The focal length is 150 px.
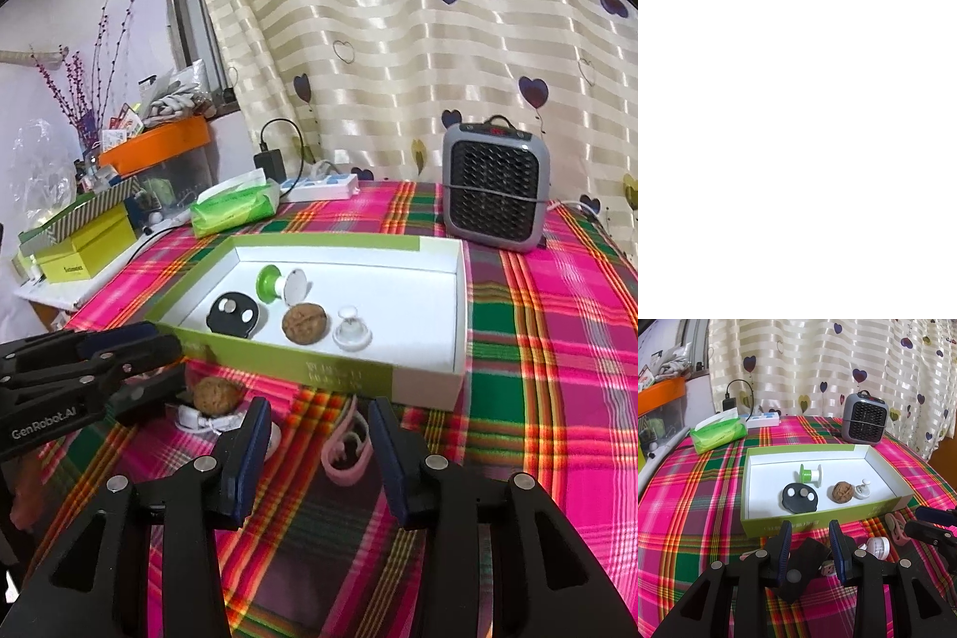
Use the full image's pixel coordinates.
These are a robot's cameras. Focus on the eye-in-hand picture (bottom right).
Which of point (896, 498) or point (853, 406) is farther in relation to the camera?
point (853, 406)

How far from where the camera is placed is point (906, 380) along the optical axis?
0.473 metres

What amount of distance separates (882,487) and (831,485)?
0.317 feet

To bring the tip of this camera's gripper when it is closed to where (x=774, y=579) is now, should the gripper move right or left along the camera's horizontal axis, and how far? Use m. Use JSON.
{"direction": "left", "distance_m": 0.024}

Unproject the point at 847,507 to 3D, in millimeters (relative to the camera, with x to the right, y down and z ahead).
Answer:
(53, 31, 154)

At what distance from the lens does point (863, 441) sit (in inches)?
13.92

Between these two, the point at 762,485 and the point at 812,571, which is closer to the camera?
the point at 812,571

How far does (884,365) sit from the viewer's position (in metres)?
0.411

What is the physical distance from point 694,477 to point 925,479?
0.504 m

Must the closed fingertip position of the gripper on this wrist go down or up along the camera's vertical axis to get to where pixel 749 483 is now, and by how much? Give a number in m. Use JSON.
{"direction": "up", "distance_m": 0.034}

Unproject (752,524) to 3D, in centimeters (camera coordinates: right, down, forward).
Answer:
(-4.5, 4.4, 14.0)

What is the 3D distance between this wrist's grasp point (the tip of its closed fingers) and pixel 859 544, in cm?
7.7

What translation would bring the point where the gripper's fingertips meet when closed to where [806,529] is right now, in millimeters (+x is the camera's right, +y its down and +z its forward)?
(-1, 17, 37)

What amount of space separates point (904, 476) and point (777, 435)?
12.58 inches

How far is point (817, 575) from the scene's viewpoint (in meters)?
0.128

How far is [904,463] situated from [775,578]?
1.287ft

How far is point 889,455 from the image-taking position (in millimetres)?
344

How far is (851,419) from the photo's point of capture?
1.086 feet

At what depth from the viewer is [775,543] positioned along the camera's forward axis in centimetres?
8.9

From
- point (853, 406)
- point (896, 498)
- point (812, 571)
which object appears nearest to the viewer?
point (812, 571)

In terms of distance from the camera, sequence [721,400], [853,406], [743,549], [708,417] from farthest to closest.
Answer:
[708,417]
[721,400]
[853,406]
[743,549]

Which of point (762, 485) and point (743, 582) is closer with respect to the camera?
point (743, 582)

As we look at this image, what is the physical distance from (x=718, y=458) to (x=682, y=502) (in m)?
0.123

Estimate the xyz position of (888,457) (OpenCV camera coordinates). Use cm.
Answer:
(23.2, -5.7, 33.6)

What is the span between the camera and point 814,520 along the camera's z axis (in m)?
0.155

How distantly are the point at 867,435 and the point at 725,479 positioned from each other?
331 mm

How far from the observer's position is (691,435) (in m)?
0.278
